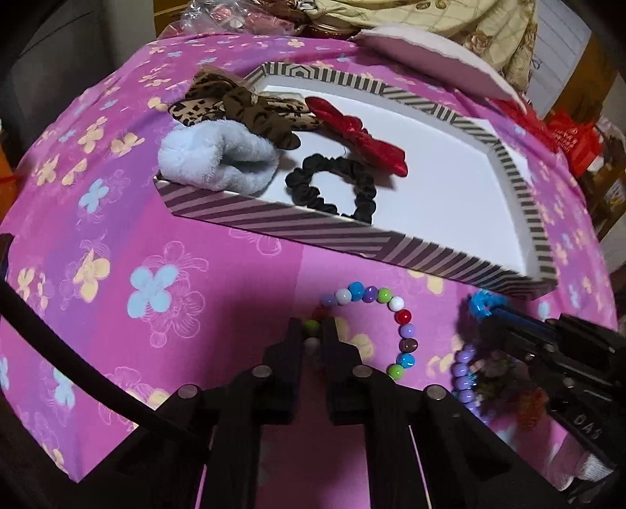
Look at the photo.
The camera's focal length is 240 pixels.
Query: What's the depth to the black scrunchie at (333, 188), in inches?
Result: 7.0 inches.
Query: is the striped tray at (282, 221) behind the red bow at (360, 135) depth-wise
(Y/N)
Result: N.
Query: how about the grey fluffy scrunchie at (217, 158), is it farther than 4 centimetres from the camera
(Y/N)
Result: Y.
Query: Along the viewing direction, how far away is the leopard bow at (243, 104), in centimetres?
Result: 14.7 centimetres.
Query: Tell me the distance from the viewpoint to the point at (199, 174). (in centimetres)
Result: 10.1 centimetres.
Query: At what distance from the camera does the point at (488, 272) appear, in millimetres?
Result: 135 millimetres.
